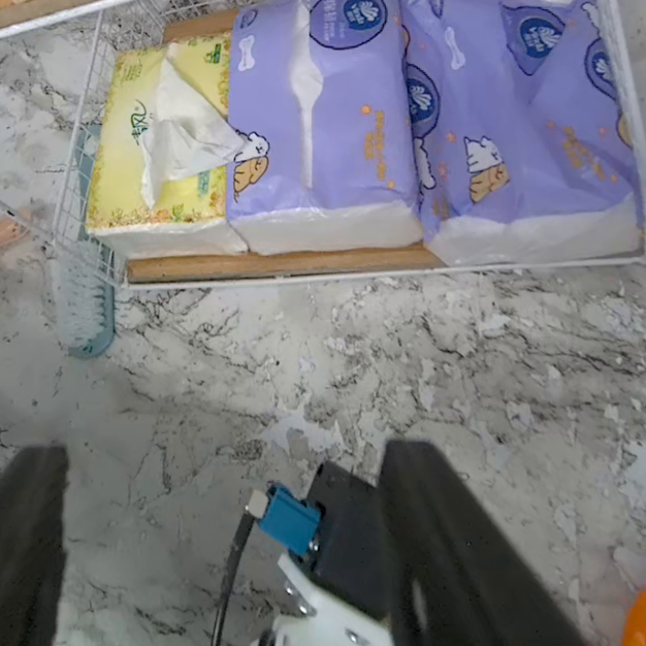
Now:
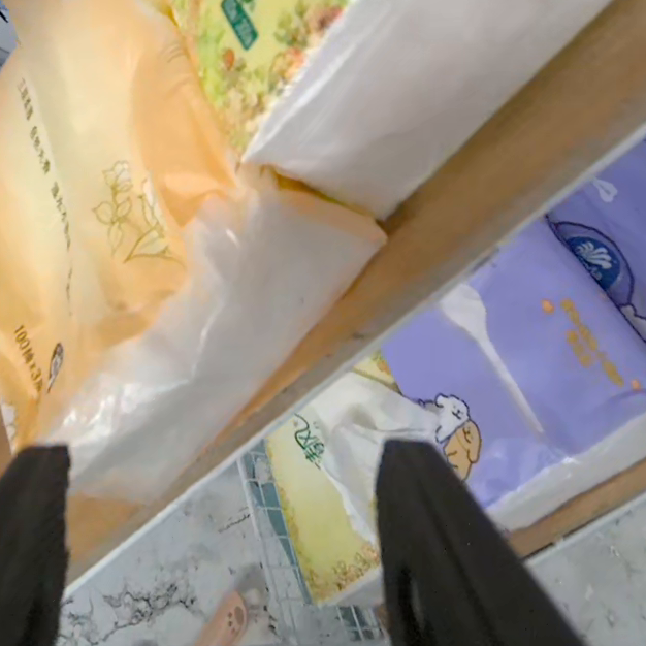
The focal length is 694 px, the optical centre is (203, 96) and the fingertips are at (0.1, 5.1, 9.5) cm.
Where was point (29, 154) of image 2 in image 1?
out of view
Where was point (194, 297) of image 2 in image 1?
out of view
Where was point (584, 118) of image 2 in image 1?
out of view
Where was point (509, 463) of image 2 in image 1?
[274, 194]
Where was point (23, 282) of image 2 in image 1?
out of view
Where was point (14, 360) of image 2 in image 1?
out of view
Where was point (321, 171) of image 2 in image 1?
out of view
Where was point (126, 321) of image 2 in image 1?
out of view
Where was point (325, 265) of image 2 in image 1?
out of view
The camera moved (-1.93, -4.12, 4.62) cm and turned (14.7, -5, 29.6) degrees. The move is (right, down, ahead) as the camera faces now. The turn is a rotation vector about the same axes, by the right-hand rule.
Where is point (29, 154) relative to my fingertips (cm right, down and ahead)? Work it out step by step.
Match in image 1: out of view, so can't triangulate
Estimated depth ≈ 19.6 cm
Right of the camera = (x - centre x) * depth / focal length = (29 - 203) * 19.6 / 694 = -4.9 cm
Down from the camera = (y - centre y) * depth / focal length = (154 - 96) * 19.6 / 694 = 1.6 cm
From the fingertips = (right, down, depth) - fingertips = (-4.9, 1.6, 19.6) - (0.1, 5.1, 9.5) = (-5.0, -3.5, 10.1) cm
If I closed now, would that point be between the fingertips? no
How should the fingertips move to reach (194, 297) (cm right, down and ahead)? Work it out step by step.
Match in image 1: out of view, so can't triangulate
Estimated depth ≈ 13.7 cm
Right of the camera ≈ -0.2 cm
Down from the camera ≈ 3.7 cm
From the fingertips = (right, down, depth) - fingertips = (-0.2, 3.7, 13.7) - (0.1, 5.1, 9.5) = (-0.3, -1.4, 4.2) cm
If I closed now, would that point be between the fingertips? no
